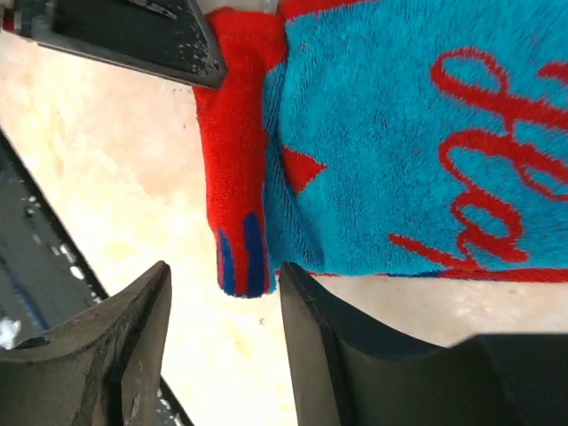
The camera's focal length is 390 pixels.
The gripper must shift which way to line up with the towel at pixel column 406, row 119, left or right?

Right

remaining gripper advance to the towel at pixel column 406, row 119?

5.2 centimeters

